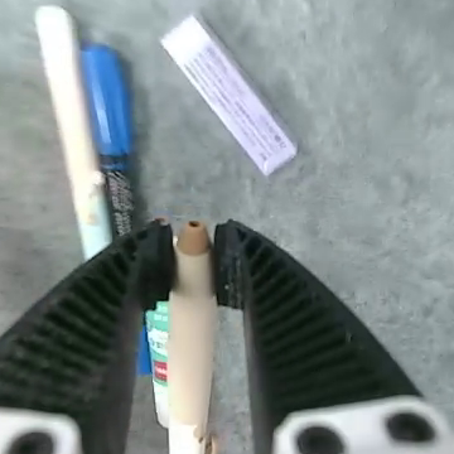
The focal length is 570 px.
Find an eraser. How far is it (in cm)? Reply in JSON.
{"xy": [230, 95], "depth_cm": 19.6}
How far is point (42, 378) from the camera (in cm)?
8.7
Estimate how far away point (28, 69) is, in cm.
21.2
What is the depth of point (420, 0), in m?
0.194
